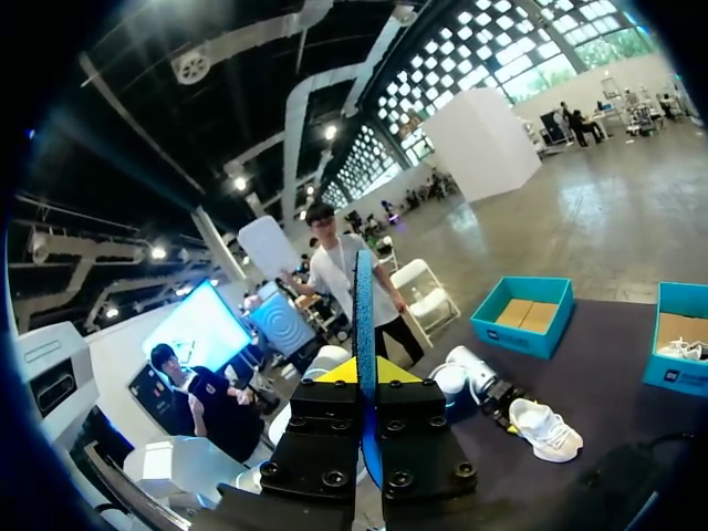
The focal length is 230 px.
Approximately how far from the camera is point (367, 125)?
7.049 metres

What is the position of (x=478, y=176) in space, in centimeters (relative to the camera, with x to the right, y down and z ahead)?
(289.4, -253.8, 534.2)

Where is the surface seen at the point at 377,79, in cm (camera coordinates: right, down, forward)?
(26.1, -610.0, 550.2)

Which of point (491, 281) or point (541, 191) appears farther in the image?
point (541, 191)

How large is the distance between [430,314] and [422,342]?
34.4 cm

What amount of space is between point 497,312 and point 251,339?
1858 millimetres

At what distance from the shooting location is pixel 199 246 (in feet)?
19.528

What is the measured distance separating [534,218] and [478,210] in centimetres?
210.5

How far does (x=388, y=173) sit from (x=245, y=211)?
17.013 feet

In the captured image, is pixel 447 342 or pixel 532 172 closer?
pixel 447 342

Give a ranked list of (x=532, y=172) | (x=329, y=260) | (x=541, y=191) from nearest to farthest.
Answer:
1. (x=329, y=260)
2. (x=541, y=191)
3. (x=532, y=172)

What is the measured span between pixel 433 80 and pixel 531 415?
7710 millimetres

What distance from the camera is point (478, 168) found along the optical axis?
5.194 m

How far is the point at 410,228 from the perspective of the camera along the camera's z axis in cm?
674.0

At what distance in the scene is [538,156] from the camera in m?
4.907

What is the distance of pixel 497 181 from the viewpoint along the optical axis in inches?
196.33

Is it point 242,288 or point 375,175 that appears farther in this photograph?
point 375,175

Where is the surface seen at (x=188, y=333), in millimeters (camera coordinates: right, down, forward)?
(-1572, 535, 1523)

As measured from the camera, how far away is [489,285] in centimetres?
259.7

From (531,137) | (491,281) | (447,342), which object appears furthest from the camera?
(531,137)

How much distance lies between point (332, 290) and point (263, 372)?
3.894 meters

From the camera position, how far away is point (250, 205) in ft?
22.745

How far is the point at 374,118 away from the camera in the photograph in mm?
6887
